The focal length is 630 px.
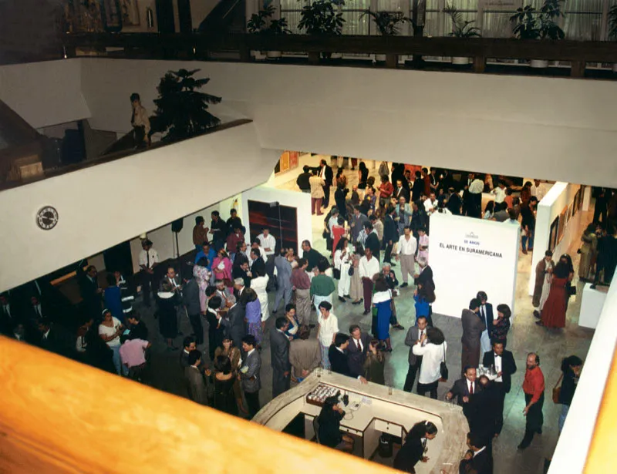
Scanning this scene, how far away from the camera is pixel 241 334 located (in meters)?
8.62

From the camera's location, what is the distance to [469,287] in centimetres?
1032

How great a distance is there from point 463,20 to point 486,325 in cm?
886

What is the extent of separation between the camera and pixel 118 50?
14.8 meters

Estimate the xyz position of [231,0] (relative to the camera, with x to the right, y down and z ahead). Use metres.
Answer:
(-2.08, -6.42, 17.20)

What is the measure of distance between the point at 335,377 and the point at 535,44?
5.92 metres

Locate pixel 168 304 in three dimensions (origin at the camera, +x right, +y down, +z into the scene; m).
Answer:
(-2.09, 1.00, 9.47)

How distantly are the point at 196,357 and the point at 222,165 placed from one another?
16.6ft

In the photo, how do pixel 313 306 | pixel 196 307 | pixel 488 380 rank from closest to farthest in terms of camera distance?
pixel 488 380, pixel 196 307, pixel 313 306

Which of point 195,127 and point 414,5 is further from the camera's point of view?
point 414,5

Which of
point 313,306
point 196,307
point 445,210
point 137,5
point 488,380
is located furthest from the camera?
point 137,5

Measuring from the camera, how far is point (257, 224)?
12.6 m

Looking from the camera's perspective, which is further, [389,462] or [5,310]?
[5,310]

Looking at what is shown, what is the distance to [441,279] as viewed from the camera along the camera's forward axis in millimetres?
10578

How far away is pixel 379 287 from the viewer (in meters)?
9.05

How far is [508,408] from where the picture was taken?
802 centimetres

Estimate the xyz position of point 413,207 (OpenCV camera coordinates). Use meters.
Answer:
(2.14, -0.60, 12.98)

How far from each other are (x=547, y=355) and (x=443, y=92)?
4391 mm

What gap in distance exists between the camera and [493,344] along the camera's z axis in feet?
23.3

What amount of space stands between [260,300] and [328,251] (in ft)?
13.5

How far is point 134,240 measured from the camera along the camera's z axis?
1248 centimetres

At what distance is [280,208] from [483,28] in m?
6.52

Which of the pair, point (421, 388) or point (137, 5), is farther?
point (137, 5)
